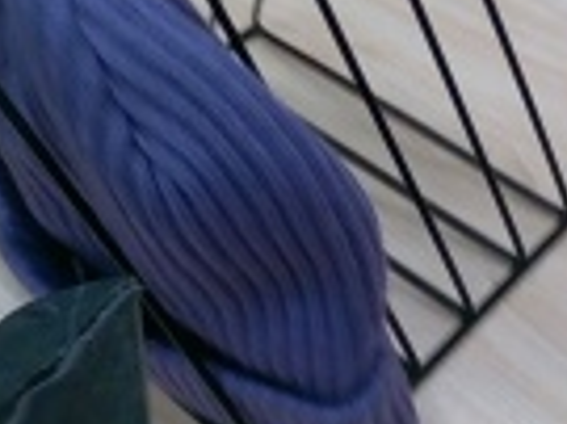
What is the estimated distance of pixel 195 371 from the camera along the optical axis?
28.2cm

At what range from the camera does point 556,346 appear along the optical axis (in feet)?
1.062

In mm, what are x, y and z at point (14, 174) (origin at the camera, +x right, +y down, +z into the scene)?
(-81, -11, 304)

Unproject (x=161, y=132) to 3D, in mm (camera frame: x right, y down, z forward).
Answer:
(-26, -18, 218)

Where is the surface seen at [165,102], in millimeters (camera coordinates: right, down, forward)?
(-25, -24, 216)

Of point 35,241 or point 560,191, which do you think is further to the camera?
point 560,191

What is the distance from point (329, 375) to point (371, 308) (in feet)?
0.079

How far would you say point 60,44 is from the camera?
0.716 ft

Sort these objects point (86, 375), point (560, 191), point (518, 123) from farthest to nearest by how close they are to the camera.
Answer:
point (518, 123), point (560, 191), point (86, 375)

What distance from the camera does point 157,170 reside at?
0.220 metres

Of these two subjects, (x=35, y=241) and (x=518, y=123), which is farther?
(x=518, y=123)

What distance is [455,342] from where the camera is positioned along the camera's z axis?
1.085 feet

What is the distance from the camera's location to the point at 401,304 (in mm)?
346

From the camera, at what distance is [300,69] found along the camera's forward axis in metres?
0.438

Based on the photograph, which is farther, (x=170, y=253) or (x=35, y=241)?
(x=35, y=241)

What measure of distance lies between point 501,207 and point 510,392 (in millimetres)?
70

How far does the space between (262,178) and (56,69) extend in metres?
0.052

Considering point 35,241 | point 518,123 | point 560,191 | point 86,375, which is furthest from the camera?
point 518,123

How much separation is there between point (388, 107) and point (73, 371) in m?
0.344

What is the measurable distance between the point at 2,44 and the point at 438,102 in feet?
0.716

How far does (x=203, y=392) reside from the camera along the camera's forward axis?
0.950ft

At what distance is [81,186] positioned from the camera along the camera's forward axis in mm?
243

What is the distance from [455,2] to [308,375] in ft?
0.851
